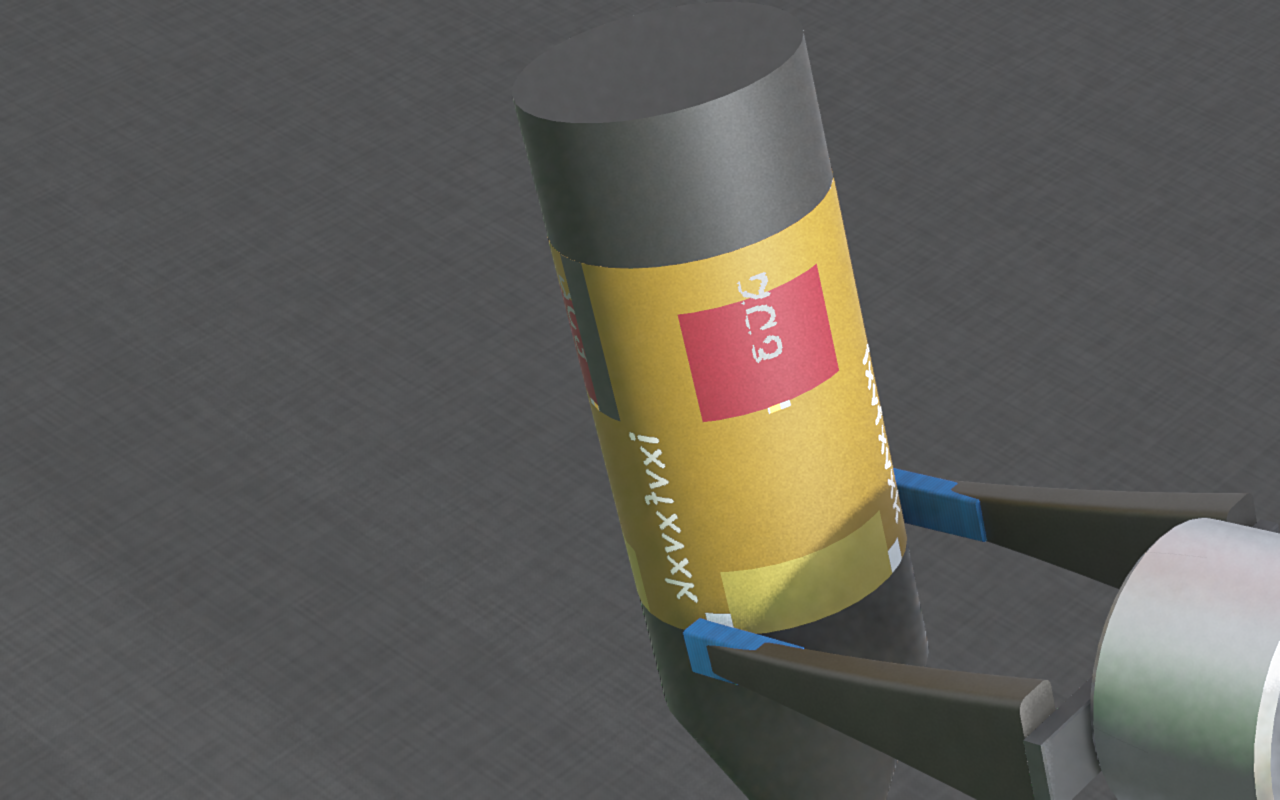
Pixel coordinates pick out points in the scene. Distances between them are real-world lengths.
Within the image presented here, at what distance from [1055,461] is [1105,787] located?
0.23 meters

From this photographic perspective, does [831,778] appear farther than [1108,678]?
Yes

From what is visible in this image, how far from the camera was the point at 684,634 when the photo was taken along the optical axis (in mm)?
790

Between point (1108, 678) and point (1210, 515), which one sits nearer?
point (1108, 678)

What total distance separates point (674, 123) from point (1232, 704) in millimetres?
192

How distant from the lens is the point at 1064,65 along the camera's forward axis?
1.80 metres

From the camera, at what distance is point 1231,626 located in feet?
2.26

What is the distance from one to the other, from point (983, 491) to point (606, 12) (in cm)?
103.9

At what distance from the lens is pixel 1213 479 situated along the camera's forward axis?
4.844 feet

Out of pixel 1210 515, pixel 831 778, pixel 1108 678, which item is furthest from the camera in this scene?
pixel 831 778

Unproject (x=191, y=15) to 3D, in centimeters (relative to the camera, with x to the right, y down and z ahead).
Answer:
(-26.8, -23.0, 178.0)

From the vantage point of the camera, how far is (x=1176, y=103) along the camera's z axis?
1775 millimetres

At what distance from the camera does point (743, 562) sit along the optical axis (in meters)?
0.78

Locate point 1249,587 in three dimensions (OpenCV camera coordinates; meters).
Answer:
(0.142, 0.044, 0.695)

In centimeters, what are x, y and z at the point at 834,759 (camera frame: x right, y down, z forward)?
(5.3, 9.9, 81.7)

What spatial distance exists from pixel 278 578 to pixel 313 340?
0.19 meters

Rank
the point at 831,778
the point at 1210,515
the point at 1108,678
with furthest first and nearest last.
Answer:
the point at 831,778 → the point at 1210,515 → the point at 1108,678

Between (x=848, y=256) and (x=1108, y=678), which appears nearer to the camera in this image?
(x=1108, y=678)

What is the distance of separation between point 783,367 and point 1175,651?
12.8cm

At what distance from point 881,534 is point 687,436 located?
6.6 cm

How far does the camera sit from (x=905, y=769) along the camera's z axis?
1292 mm

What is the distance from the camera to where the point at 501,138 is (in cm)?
169.1

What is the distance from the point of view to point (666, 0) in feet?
6.02
